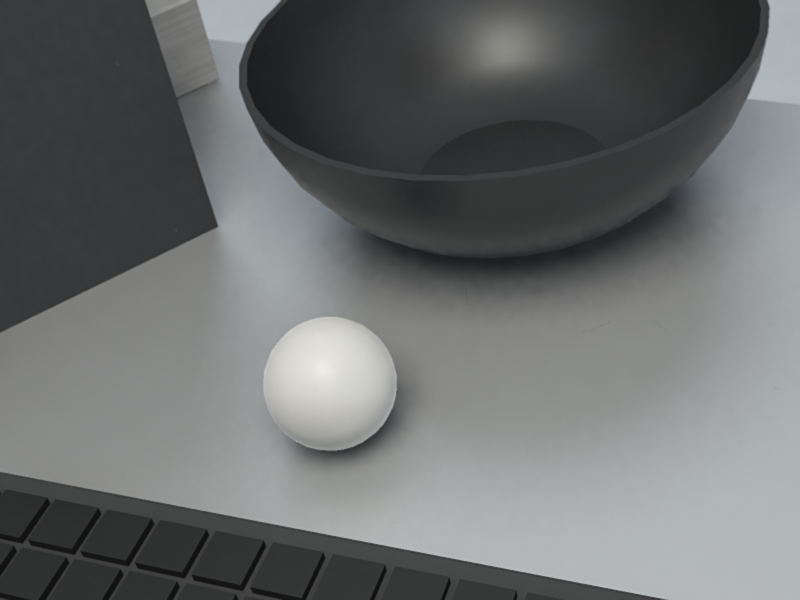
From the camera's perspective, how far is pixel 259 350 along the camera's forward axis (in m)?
0.443

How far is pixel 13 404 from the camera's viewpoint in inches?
17.42

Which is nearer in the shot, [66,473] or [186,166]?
[66,473]

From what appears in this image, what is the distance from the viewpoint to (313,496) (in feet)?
1.266

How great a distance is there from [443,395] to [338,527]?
62 millimetres

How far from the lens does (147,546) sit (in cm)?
35.9

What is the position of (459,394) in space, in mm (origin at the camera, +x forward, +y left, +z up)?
(410, -20, -32)

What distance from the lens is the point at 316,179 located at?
41.3 centimetres

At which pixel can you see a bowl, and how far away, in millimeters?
(498,111), 528 millimeters

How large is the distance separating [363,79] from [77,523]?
237 mm

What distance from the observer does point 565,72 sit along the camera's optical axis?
20.76 inches

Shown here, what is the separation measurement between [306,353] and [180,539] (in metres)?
0.067

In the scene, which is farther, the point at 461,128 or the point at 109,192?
the point at 461,128

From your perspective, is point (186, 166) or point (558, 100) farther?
point (558, 100)

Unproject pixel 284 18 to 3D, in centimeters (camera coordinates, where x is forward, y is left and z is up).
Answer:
(49.4, 4.7, 11.4)

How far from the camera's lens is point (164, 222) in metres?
0.491

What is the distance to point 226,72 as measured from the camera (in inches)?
23.85

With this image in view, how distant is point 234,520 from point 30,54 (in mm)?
183
